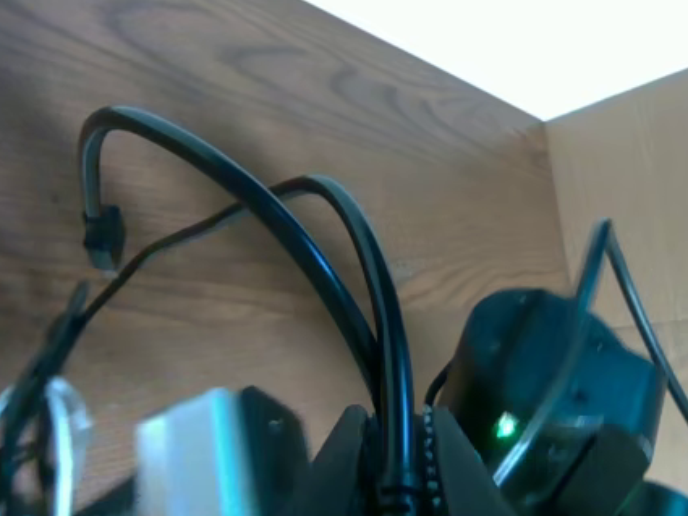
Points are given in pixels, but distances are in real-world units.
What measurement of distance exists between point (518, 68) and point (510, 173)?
0.556 feet

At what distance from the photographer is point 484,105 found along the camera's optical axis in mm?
844

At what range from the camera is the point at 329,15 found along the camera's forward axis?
0.616 m

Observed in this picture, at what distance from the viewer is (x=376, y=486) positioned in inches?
3.03

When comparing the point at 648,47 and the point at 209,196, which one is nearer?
the point at 209,196

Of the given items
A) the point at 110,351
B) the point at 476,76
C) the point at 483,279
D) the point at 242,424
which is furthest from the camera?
the point at 476,76

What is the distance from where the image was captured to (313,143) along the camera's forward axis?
559mm

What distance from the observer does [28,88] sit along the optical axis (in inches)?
15.09

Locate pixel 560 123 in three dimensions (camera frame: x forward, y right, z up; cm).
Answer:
(96.8, 41.8, 25.9)

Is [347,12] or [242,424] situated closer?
[242,424]

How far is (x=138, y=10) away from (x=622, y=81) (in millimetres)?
766

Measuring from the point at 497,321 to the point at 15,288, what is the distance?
0.319m

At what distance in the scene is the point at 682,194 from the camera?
2.662 feet

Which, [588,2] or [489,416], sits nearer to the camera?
[489,416]

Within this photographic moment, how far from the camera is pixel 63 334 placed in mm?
371

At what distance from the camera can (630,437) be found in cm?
14.2

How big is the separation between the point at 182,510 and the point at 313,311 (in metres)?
0.391

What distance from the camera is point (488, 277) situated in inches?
29.54

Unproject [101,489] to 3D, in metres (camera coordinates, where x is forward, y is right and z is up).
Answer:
(0.369, -0.160, -0.154)

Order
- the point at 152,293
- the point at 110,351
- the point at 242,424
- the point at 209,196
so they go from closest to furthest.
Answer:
the point at 242,424 < the point at 110,351 < the point at 152,293 < the point at 209,196

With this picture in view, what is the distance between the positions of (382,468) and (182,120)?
0.434 metres

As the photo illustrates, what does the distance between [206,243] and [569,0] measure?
529 mm

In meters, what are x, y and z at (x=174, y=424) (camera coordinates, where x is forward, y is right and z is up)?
(0.140, -0.043, -0.043)
